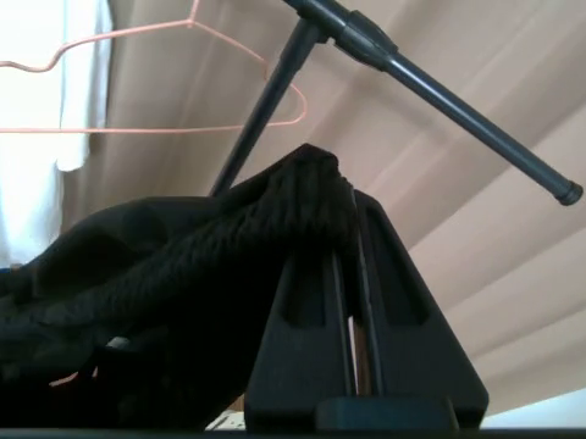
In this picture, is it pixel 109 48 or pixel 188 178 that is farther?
pixel 188 178

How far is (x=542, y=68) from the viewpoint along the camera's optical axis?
1.500ft

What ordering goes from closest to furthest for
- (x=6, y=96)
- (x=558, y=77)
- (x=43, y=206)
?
(x=558, y=77) < (x=6, y=96) < (x=43, y=206)

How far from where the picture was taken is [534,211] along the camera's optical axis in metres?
0.592

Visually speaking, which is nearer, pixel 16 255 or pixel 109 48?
pixel 109 48

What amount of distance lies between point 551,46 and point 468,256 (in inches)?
14.70

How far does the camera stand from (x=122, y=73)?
62.7cm

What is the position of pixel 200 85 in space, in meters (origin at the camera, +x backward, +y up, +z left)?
(-0.696, 0.232, 0.158)

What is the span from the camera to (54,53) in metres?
0.549

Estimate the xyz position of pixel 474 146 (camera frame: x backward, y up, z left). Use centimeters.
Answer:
(-58.3, 10.9, -27.3)

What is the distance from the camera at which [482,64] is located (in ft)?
1.576

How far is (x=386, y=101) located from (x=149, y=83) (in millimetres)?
386

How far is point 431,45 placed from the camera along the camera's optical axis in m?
0.497

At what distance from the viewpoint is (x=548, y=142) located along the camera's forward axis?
0.502m

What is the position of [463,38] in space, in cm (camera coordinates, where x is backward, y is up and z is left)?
(-47.1, 22.1, -20.8)

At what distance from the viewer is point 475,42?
468 mm

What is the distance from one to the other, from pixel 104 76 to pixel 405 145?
1.579ft

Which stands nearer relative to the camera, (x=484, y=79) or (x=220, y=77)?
(x=484, y=79)

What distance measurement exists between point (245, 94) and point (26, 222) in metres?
0.512

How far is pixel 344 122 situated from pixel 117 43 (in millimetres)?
364

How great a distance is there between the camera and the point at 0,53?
0.520 m

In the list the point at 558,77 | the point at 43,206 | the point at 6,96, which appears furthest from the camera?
the point at 43,206

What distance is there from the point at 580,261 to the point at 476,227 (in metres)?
0.158
